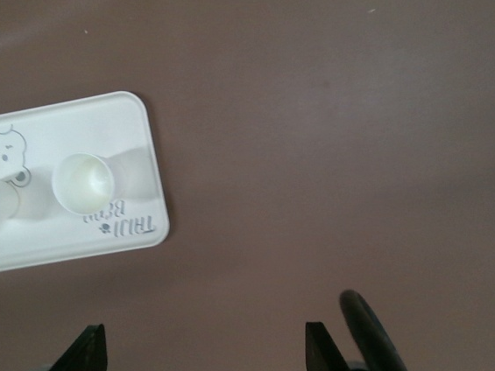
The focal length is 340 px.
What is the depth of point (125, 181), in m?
0.484
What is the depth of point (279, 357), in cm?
51.8
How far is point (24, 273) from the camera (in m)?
0.516
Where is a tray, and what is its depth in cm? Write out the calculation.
Location: (16, 148)
Edges: (39, 107), (68, 259)
Size in pixels = √((68 - 39)² + (259 - 107)²) = 155 px
Physical size ≈ 22.3 cm
Depth = focal length × physical size / size in pixels = 340 × 22.3 / 155 = 48.9 cm
